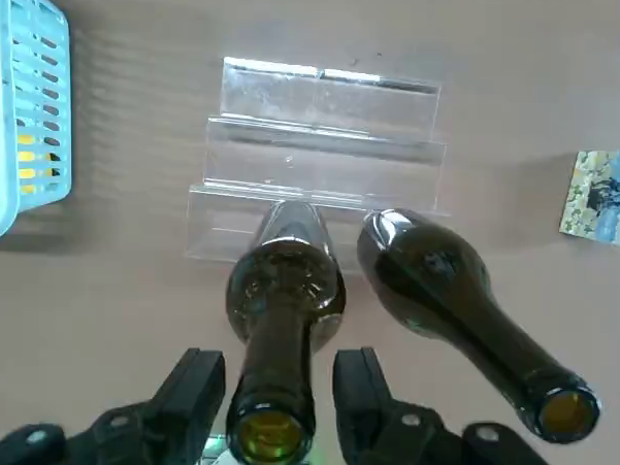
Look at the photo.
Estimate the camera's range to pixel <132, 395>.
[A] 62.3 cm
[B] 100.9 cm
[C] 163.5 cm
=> A
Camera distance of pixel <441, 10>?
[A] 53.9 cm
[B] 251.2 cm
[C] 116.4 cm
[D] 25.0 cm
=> A
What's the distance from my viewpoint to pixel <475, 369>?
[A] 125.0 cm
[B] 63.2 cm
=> B
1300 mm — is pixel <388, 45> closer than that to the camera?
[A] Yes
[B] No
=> A
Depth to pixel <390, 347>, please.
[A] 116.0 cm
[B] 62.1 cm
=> B
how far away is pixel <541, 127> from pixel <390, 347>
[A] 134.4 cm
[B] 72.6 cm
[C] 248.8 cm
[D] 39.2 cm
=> D
